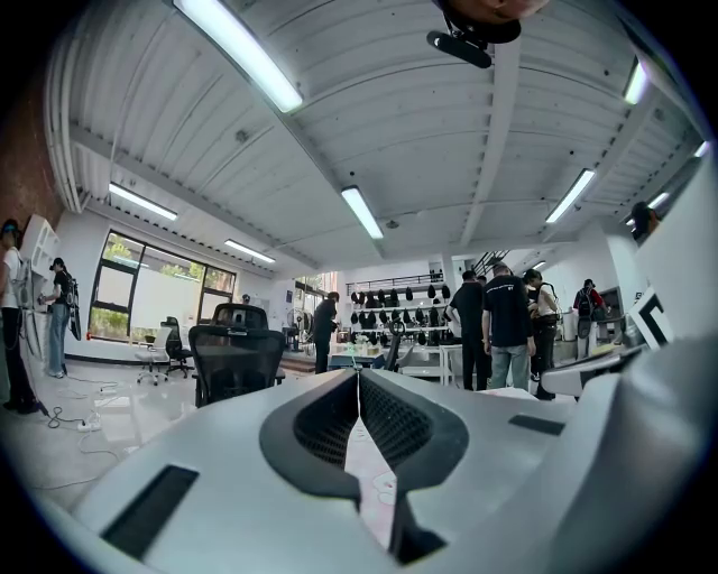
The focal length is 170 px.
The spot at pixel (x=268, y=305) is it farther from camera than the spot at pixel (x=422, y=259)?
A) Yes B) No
A
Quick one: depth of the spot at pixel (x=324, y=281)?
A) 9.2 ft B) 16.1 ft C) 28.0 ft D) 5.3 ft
B
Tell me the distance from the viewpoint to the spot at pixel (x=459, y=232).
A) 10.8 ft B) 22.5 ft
A
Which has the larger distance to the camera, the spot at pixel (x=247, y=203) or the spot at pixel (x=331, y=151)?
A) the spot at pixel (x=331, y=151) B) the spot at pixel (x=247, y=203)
B
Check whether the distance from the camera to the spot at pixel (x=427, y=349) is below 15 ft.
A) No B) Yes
B
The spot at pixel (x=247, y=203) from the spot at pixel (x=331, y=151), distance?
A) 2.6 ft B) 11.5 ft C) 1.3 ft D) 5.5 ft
D
